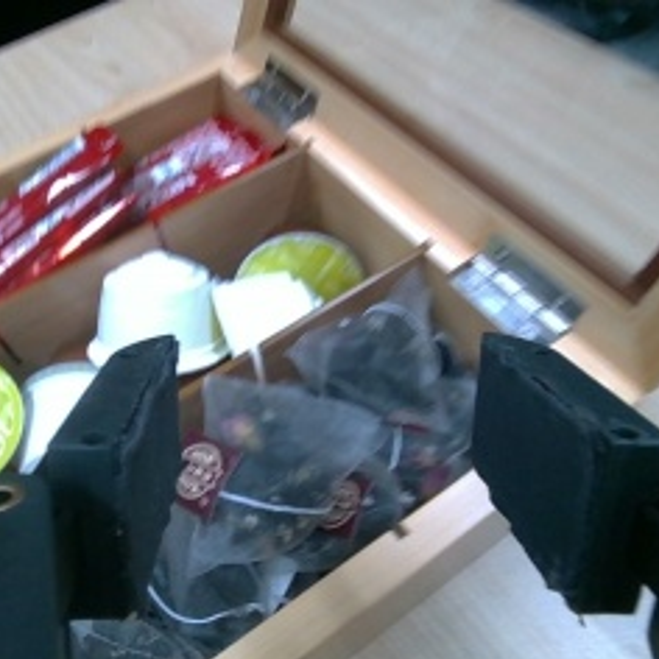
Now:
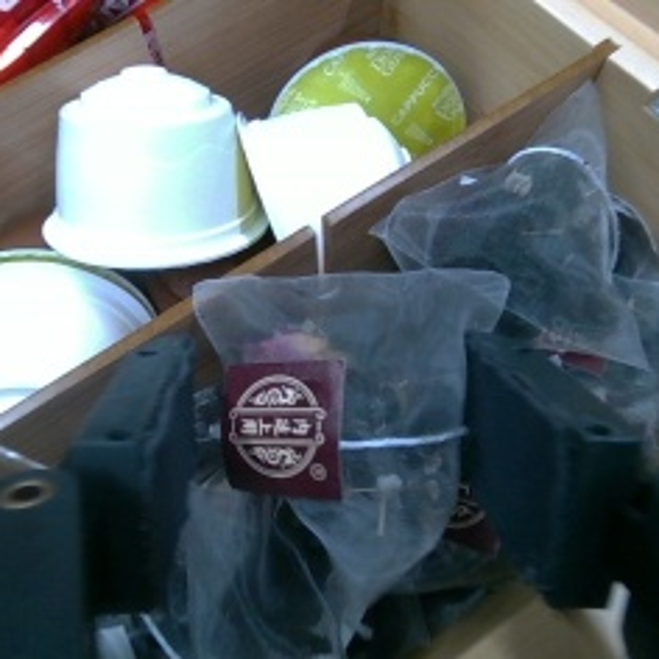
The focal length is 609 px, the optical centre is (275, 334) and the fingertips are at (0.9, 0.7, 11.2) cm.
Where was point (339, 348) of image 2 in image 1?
[259, 432]
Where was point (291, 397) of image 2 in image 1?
[210, 458]
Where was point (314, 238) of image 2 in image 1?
[253, 357]
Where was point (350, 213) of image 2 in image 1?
[275, 342]
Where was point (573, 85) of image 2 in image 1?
[407, 267]
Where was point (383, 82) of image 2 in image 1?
[307, 257]
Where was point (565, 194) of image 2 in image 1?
[402, 332]
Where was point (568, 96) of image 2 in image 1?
[405, 273]
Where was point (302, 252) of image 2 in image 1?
[247, 365]
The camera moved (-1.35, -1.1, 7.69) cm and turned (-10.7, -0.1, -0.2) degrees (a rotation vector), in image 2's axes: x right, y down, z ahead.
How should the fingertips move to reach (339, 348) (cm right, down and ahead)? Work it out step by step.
In image 1: (259, 432)
Lens distortion: small
Corrected for the turn = (259, 432) rotated by (10.7, 0.1, 0.2) degrees = (260, 317)
Shift in x = 260 - 339 = -79 px
Pixels from centre = 260 - 275 = -15 px
Depth = (focal length × move right - pixels from centre × move ahead) / shift = (609 × (-1.35) - (-15) × 7.69) / (-79) = (-822.15 - (-115.35)) / (-79) = -706.8 / (-79) = 8.9 cm
Right of the camera = (x - centre x) × depth / focal length = (339 - 275) × 8.9 / 609 = 0.9 cm
Down from the camera = (y - centre y) × depth / focal length = (348 - 334) × 8.9 / 609 = 0.2 cm
Offset = (right, down, depth) - fingertips = (0.9, 0.2, 8.9) - (0.9, 0.7, 11.2) = (0.0, -0.5, -2.3) cm
Would the fingertips close on that exact spot? maybe
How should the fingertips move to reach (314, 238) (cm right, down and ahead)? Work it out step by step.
In image 1: (253, 357)
Lens distortion: small
Corrected for the turn = (253, 357) rotated by (10.7, 0.1, 0.2) degrees = (254, 243)
Shift in x = 254 - 314 = -60 px
Pixels from centre = 254 - 275 = -21 px
Depth = (focal length × move right - pixels from centre × move ahead) / shift = (609 × (-1.35) - (-21) × 7.69) / (-60) = (-822.15 - (-161.49)) / (-60) = -660.66 / (-60) = 11.0 cm
Right of the camera = (x - centre x) × depth / focal length = (314 - 275) × 11.0 / 609 = 0.7 cm
Down from the camera = (y - centre y) × depth / focal length = (238 - 334) × 11.0 / 609 = -1.7 cm
Offset = (right, down, depth) - fingertips = (0.7, -1.7, 11.0) - (0.9, 0.7, 11.2) = (-0.2, -2.4, -0.2) cm
Would the fingertips close on that exact spot? no
